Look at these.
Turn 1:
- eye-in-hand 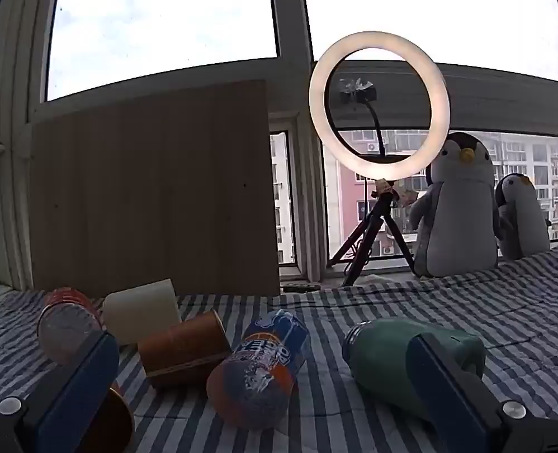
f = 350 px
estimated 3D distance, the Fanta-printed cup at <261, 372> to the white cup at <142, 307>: 22.0 cm
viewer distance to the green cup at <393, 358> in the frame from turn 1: 24.4 cm
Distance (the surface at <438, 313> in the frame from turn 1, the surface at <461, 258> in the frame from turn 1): 20.3 cm
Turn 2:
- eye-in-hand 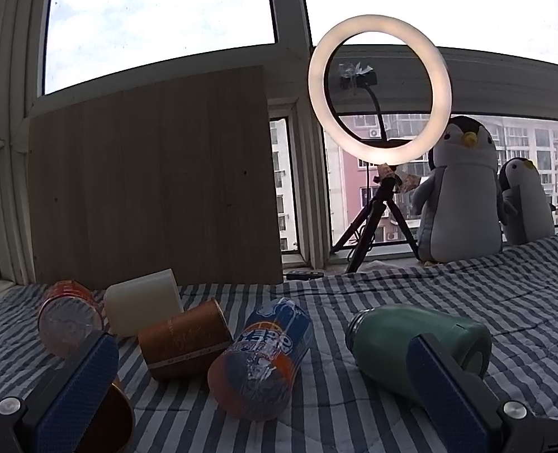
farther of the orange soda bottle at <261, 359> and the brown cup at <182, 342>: the brown cup
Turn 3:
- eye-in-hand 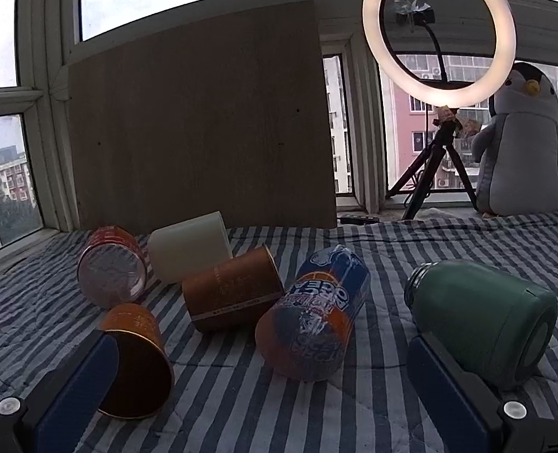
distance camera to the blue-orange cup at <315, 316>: 21.6 cm
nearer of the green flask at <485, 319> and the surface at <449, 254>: the green flask at <485, 319>
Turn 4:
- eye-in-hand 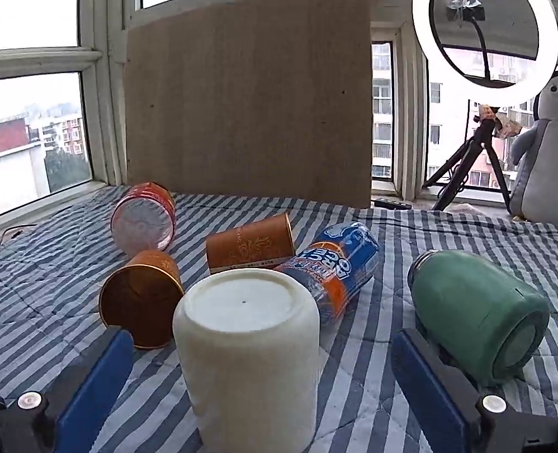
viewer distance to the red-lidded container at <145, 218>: 39.8 cm
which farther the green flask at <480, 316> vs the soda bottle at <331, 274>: the soda bottle
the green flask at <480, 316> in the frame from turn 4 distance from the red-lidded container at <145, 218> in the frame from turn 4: 36.6 cm
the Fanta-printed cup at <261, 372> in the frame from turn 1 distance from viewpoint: 23.7 cm
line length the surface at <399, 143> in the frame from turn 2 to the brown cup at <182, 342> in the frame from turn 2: 44.5 cm
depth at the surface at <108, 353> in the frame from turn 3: 9.6 cm
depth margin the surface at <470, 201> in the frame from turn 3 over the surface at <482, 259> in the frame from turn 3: 21.8 cm
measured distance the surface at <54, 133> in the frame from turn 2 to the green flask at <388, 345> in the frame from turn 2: 73.3 cm
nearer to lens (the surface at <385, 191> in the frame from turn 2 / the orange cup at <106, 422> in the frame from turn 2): the orange cup at <106, 422> in the frame from turn 2
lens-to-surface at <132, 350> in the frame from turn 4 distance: 10.1 cm
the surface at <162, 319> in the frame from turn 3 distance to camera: 33.3 cm
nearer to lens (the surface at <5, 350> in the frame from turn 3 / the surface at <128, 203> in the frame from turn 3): the surface at <5, 350> in the frame from turn 3
